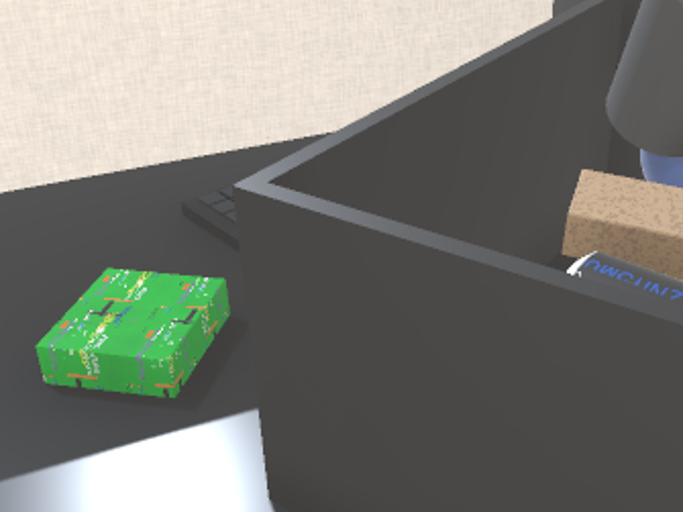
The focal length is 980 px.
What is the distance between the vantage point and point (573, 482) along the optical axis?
351 millimetres

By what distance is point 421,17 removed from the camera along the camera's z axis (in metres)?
1.15

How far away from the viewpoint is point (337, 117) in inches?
46.14

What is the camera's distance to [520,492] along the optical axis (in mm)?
371

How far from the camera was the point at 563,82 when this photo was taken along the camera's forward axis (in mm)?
607

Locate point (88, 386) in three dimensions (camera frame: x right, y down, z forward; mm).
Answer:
(-144, 75, 570)

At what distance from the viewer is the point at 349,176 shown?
0.45m

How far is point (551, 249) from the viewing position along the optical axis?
2.178 ft

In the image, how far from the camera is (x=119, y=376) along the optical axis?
1.836 ft

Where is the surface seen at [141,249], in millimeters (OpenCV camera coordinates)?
(-144, -4, 716)

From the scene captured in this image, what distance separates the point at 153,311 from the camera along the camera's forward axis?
58.9 centimetres
